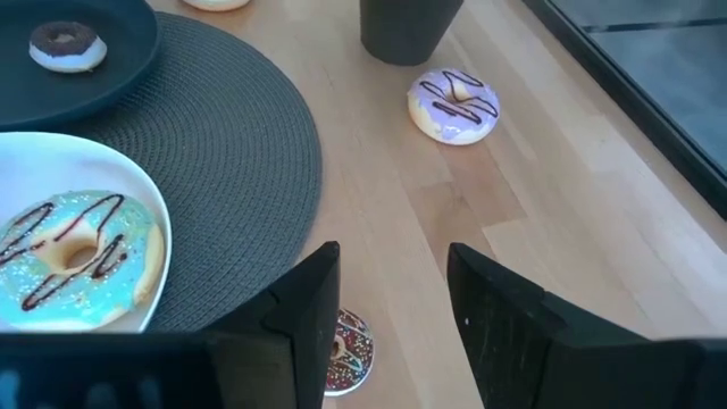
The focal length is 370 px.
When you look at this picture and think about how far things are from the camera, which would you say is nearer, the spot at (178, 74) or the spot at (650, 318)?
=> The spot at (650, 318)
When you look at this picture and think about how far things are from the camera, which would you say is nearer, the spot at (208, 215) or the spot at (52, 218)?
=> The spot at (52, 218)
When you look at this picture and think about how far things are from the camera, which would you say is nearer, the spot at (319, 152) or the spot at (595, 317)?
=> The spot at (595, 317)
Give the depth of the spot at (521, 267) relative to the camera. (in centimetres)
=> 27.5 cm
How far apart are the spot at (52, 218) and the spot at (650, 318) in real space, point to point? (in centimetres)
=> 39.7 cm
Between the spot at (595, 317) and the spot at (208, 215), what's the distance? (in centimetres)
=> 24.5 cm
